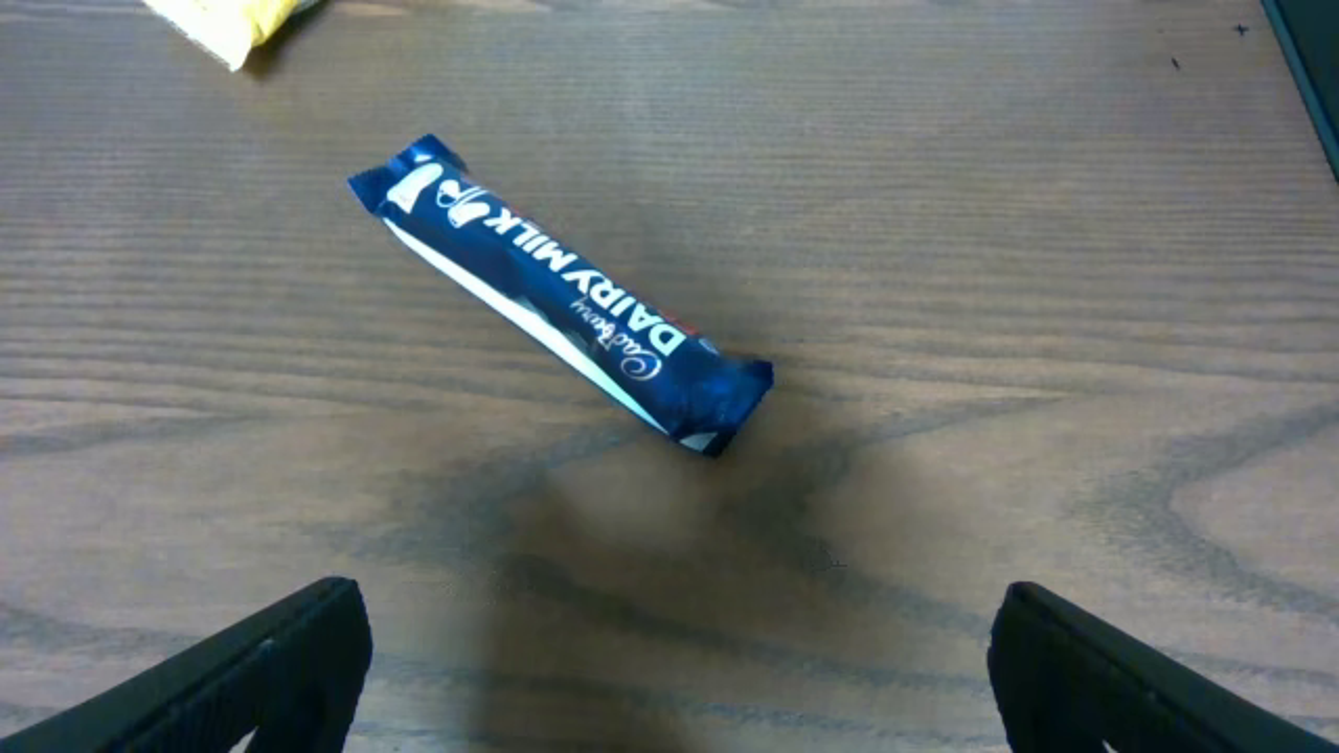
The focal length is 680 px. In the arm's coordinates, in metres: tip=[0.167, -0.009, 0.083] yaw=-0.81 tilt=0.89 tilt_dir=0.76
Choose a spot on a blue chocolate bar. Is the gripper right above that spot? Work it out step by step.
Blue chocolate bar: at (695, 390)
Going straight down, the gripper lands at: (668, 653)
Error right in the picture ≈ 0.007 m
Error up in the picture ≈ 0.068 m
Picture right, in the arm's axes = (cos(yaw), sin(yaw)) = (cos(-0.81), sin(-0.81)) = (0.689, -0.724)
Picture up, in the arm's axes = (-sin(yaw), cos(yaw)) = (0.724, 0.689)
Move = error right × picture right + error up × picture up = 0.007 × (0.689, -0.724) + 0.068 × (0.724, 0.689) = (0.054, 0.042) m
Goal = tip + move = (0.167, -0.009) + (0.054, 0.042) = (0.221, 0.033) m
Distance to move = √(0.054² + 0.042²) = 0.068 m
Lined up (within 0.02 m)? 0.068 ≥ 0.02, so no
